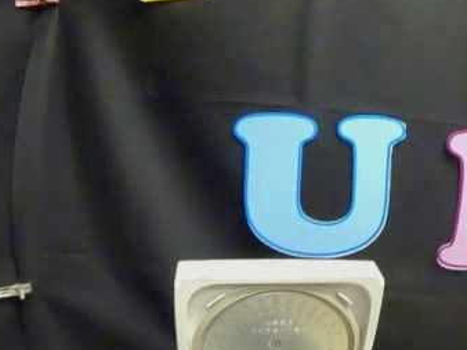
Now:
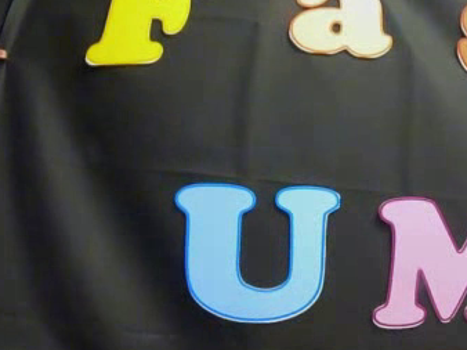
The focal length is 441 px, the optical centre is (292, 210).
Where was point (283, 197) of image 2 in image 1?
[346, 126]
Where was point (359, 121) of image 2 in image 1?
[427, 50]
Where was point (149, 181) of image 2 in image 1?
[208, 112]
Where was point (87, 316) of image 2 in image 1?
[146, 251]
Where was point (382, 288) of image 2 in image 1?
[448, 225]
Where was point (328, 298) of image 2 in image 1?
[391, 233]
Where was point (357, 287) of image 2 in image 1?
[422, 222]
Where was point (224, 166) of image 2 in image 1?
[284, 96]
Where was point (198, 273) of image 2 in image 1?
[258, 205]
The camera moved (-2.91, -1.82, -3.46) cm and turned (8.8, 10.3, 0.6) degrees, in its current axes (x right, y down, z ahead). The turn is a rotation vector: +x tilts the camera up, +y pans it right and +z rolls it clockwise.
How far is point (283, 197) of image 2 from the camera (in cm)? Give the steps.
Match in image 1: (346, 126)
Lens distortion: too large to triangulate
Depth: about 88.1 cm
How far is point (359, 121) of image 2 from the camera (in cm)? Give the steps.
Match in image 1: (427, 50)
Lens distortion: too large to triangulate
Depth: about 90.3 cm
